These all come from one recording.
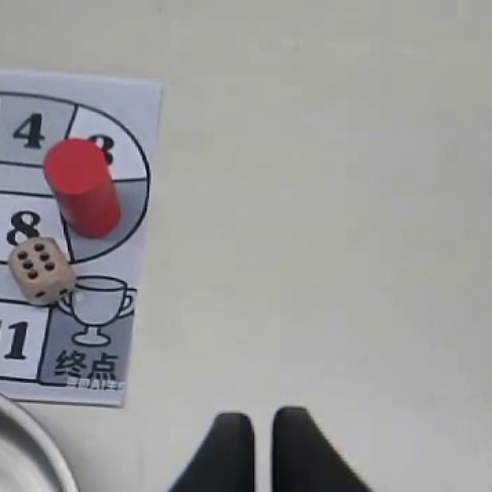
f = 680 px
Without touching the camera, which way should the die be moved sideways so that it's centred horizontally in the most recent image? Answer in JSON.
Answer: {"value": "right"}
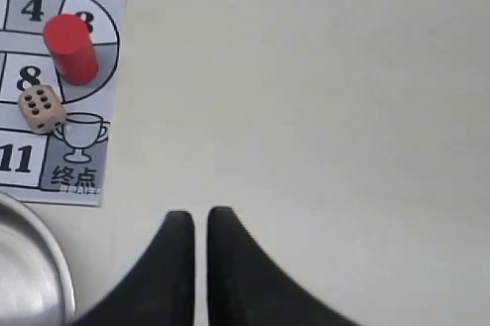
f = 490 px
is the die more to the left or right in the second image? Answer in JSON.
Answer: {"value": "left"}
